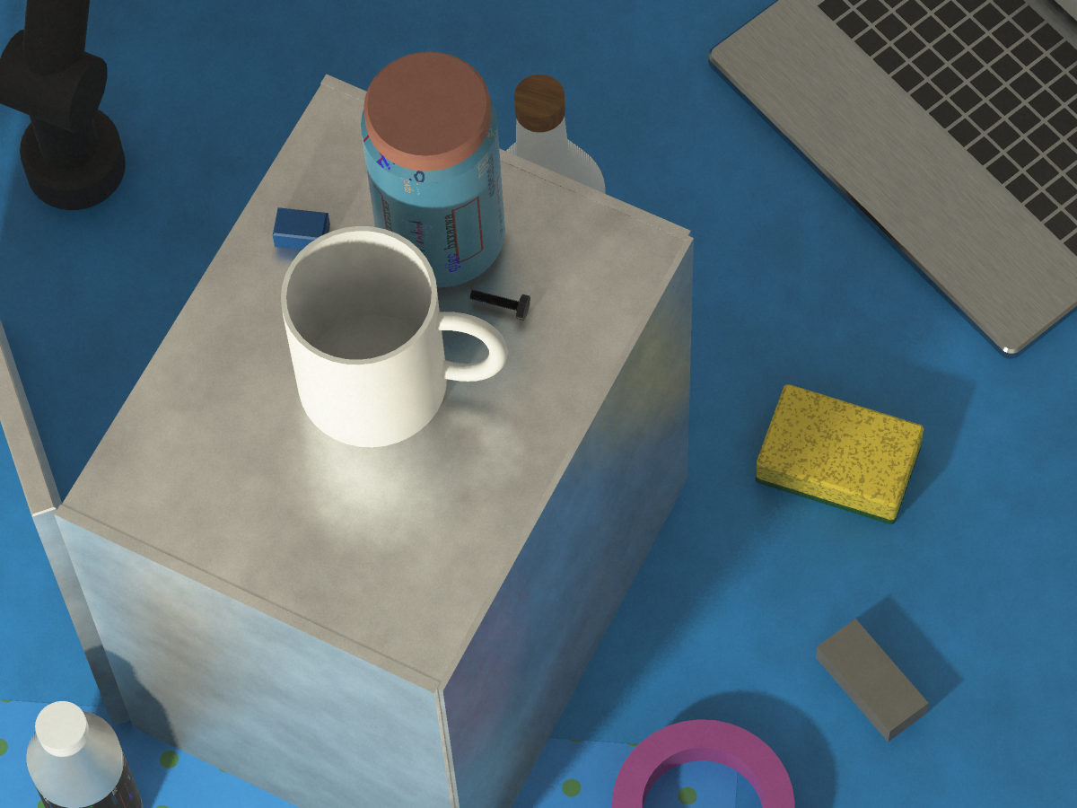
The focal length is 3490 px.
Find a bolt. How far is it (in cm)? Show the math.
Position in the image: (504, 303)
Edges: (471, 290), (527, 308)
Span in pixels = √((527 - 471)² + (308 - 290)²) = 59 px
Physical span ≈ 3.5 cm
Distance = focal length · physical span / span in pixels = 3490 · 3.5 / 59 = 207.0 cm
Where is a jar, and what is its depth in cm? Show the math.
Position in the image: (435, 162)
Edges: (368, 175), (500, 163)
Span in pixels = √((500 - 368)² + (175 - 163)²) = 133 px
Physical span ≈ 7.2 cm
Distance = focal length · physical span / span in pixels = 3490 · 7.2 / 133 = 188.9 cm
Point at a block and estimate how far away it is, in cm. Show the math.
Position in the image: (871, 680)
Edges: (833, 635), (910, 725)
Span in pixels = √((910 - 833)² + (725 - 635)²) = 118 px
Physical span ≈ 7.6 cm
Distance = focal length · physical span / span in pixels = 3490 · 7.6 / 118 = 224.8 cm
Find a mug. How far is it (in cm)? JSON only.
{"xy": [372, 317], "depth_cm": 196.6}
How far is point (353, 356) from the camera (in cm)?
195.6
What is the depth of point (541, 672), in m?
2.100
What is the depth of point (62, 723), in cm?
204.7
